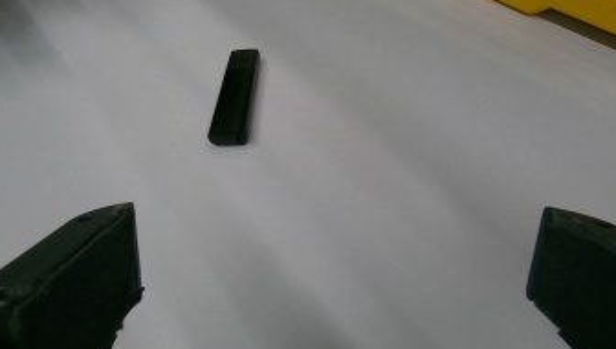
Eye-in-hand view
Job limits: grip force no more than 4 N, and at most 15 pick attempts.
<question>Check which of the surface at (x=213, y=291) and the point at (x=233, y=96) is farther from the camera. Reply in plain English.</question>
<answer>That's the point at (x=233, y=96).</answer>
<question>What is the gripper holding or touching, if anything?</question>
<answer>Nothing, its jaws are open</answer>
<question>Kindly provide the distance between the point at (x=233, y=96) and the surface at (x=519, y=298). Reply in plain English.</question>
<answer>Close to 5.8 inches.</answer>
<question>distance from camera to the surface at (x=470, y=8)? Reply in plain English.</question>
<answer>I'd estimate 9.0 inches.</answer>
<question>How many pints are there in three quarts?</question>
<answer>Six pints</answer>
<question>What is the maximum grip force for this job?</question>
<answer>4 N</answer>
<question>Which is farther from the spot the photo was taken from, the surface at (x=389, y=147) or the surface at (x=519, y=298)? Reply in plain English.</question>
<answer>The surface at (x=389, y=147) is the more distant one.</answer>
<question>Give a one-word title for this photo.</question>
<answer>Gripper</answer>
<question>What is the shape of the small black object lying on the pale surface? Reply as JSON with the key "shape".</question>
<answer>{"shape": "long thin rectangular block"}</answer>
